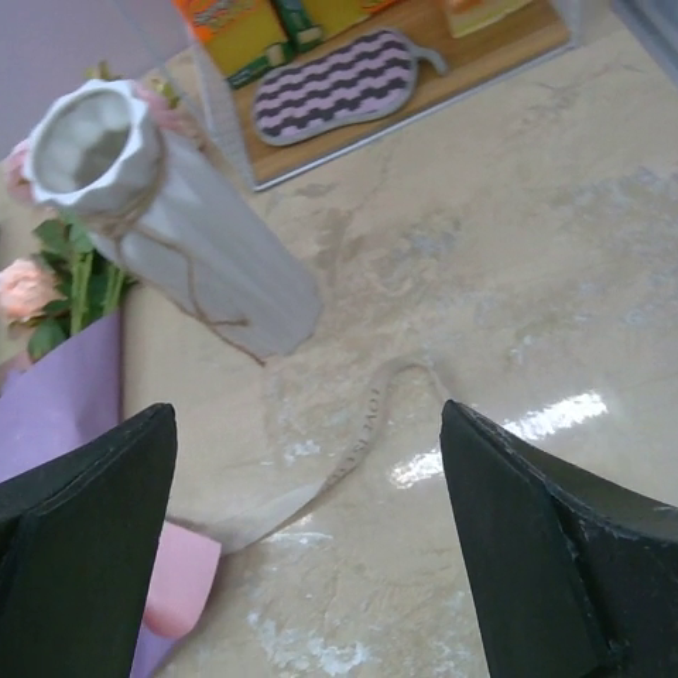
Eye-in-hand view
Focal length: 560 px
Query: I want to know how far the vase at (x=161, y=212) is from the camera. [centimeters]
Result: About 27.9 cm.
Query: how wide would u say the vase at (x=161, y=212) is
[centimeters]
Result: About 7.4 cm.
